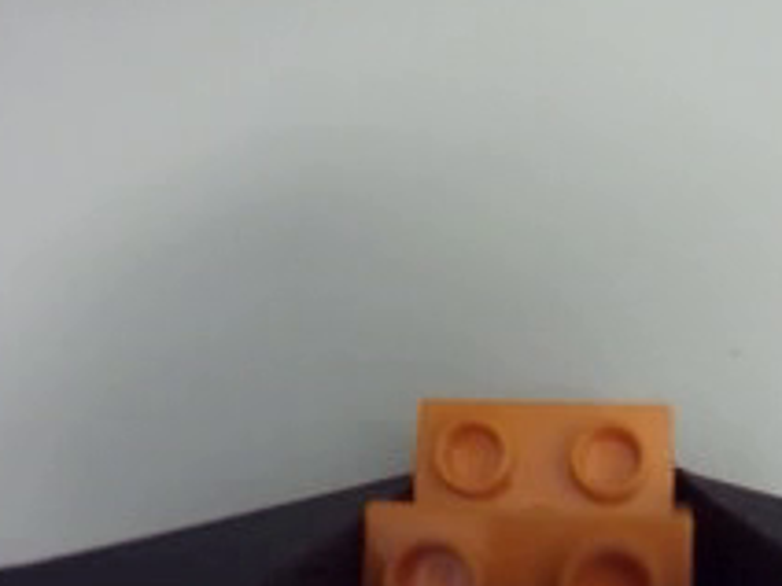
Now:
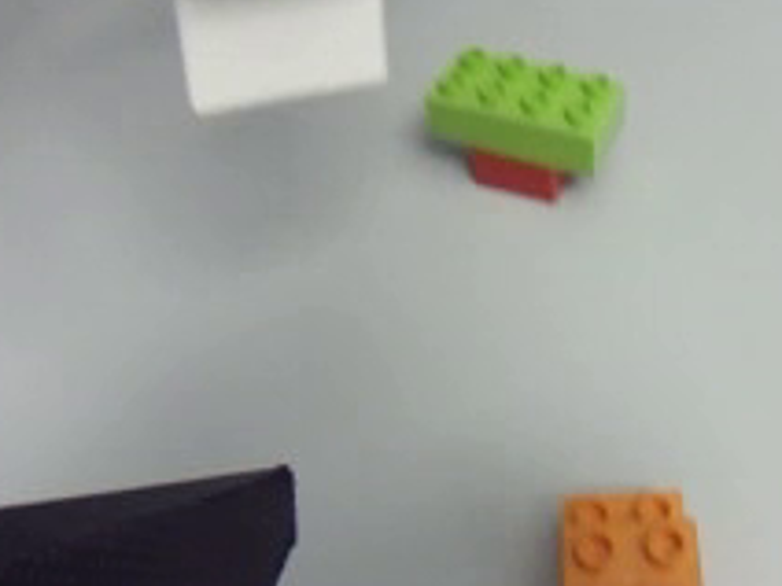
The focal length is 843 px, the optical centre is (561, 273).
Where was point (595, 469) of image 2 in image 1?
[508, 342]
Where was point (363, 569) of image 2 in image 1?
[99, 501]
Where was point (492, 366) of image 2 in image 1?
[351, 159]
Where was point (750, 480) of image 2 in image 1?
out of view
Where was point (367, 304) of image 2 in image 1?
[184, 73]
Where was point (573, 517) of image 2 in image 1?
[432, 437]
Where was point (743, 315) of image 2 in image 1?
out of view
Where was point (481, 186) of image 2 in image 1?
out of view
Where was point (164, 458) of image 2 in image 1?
out of view
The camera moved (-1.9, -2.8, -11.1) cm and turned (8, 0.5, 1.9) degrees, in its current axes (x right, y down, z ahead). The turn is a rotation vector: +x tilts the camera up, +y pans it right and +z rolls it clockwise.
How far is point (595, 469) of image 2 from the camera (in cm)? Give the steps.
In image 1: (508, 342)
Lens distortion: small
Corrected for the turn = (508, 342) rotated by (-8, -0.5, -1.9) degrees = (504, 465)
Parallax in x = 504 - 595 = -91 px
Pixels from centre = 504 - 561 = -57 px
Depth = (focal length * move right - pixels from centre * move ahead) / parallax = (843 * (-1.9) - (-57) * (-11.1)) / (-91) = (-1601.7 - 632.7) / (-91) = -2234.4 / (-91) = 24.6 cm
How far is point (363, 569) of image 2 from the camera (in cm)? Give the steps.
In image 1: (99, 501)
Lens distortion: too large to triangulate
Depth: about 22.2 cm
